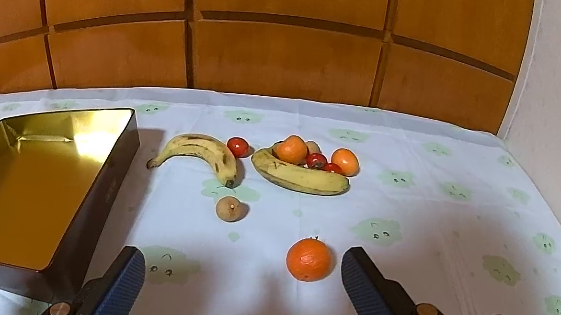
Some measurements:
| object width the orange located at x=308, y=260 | 1.6 inches |
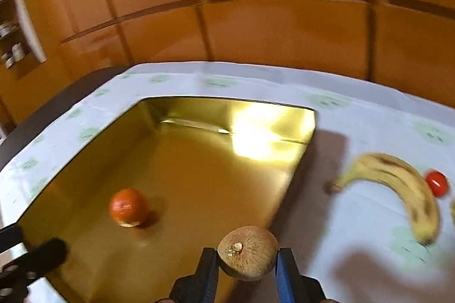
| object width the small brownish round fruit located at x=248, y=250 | 1.0 inches |
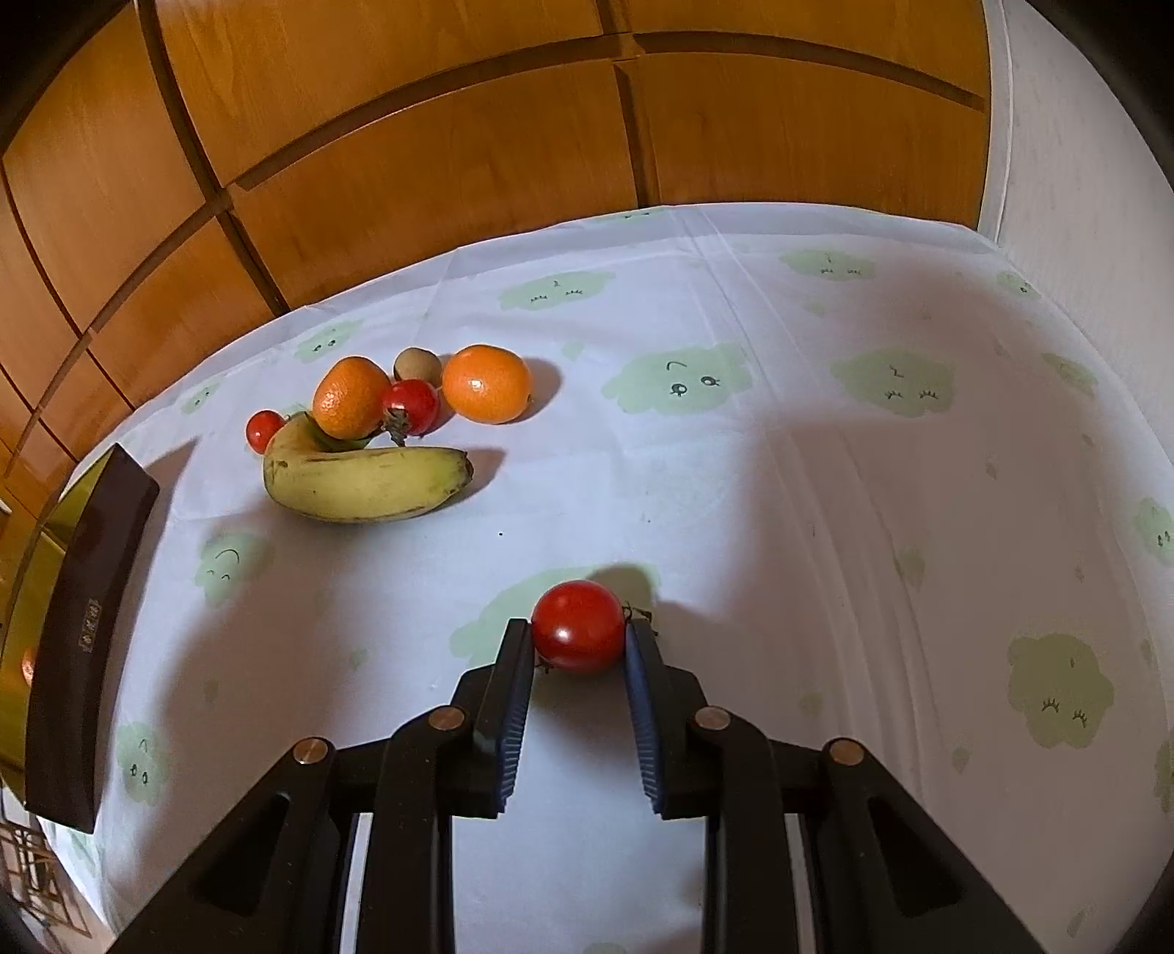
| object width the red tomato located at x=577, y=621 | 0.9 inches |
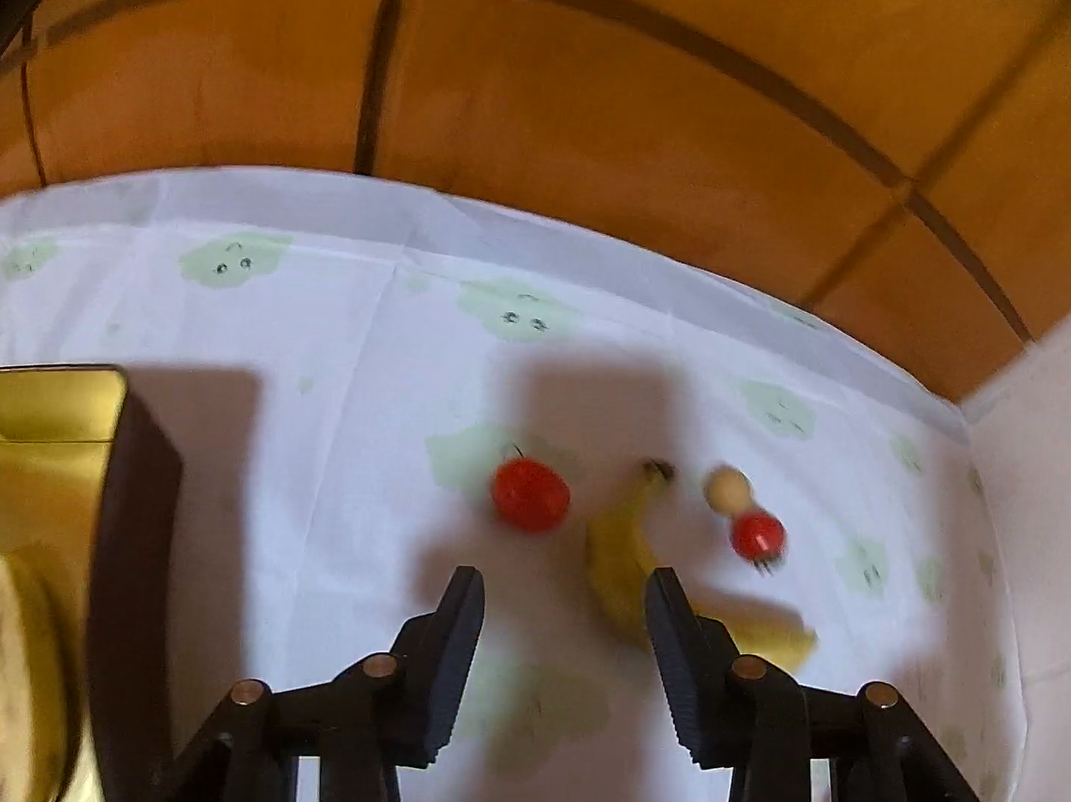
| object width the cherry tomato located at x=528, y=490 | 1.2 inches |
